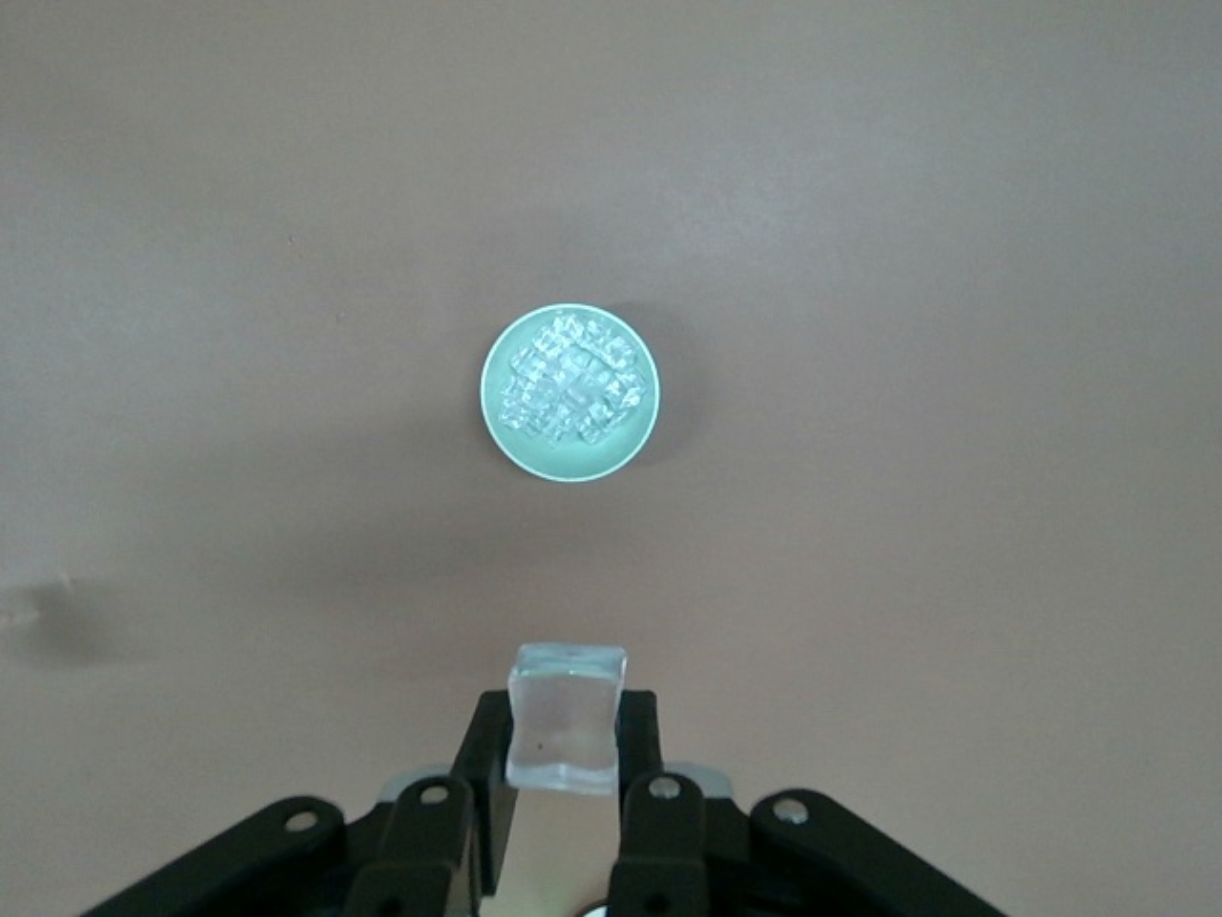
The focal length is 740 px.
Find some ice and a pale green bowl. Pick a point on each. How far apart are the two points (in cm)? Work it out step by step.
Ice: pixel (566, 686), depth ~ 15.4 cm
Pale green bowl: pixel (569, 463), depth ~ 57.9 cm
Gap in the image plane ~ 5.2 cm
Depth gap = 57.9 - 15.4 = 42.5 cm
Distance = sqrt(gap in the image plane**2 + depth gap**2) = sqrt(5.2**2 + 42.5**2) = 42.8 cm
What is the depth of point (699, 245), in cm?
57.3
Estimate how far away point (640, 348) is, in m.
0.546
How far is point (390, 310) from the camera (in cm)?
59.0
